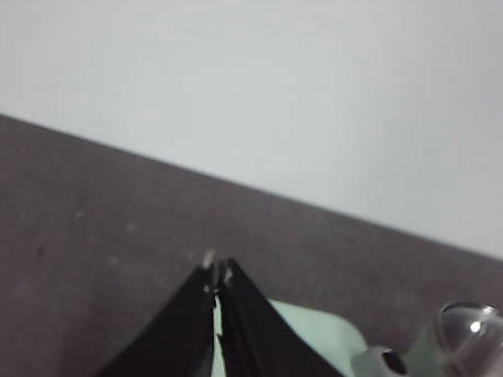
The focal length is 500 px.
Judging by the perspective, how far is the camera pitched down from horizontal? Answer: 26°.
